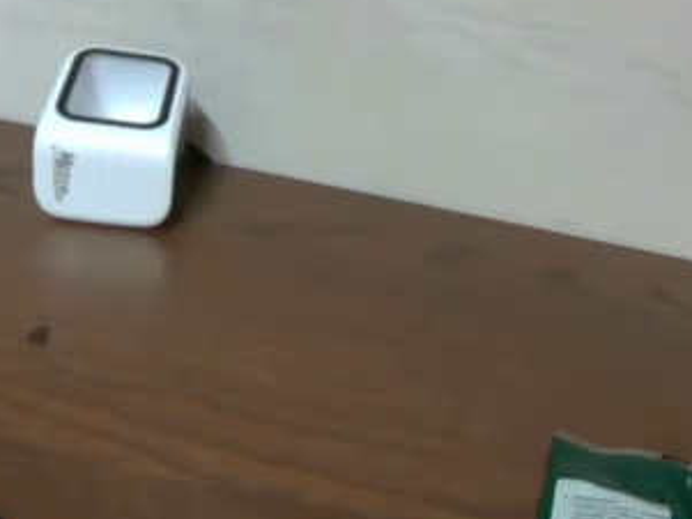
What is the true 3D distance from pixel <323, 343> to pixel <571, 196> in millimeters? Use a full sentence.
Answer:
The 3D distance between pixel <323, 343> and pixel <571, 196> comes to 276 millimetres.
Tell me the distance between the camera and pixel <688, 226>. I need it in millimeters. Use a full sentence.
Answer:
In camera coordinates, pixel <688, 226> has a depth of 589 millimetres.
camera to pixel <571, 196> distance pls
I need it in millimeters. Use a full sentence.
Answer:
From the viewpoint of this photo, pixel <571, 196> is 594 millimetres away.
How far is pixel <164, 244> from me, looking through this camera in millimeters? Use a full sentence.
Answer:
The camera is separated from pixel <164, 244> by 498 millimetres.
i need the depth for pixel <93, 476>
I need it in millimeters. Use a full sentence.
Answer:
Measured from the camera, pixel <93, 476> is 315 millimetres away.
Of the two, pixel <608, 272> and pixel <323, 343>, which is closest to the camera? Use a full sentence.
Answer:
From the camera's viewpoint, the closer of pixel <608, 272> and pixel <323, 343> is pixel <323, 343>.
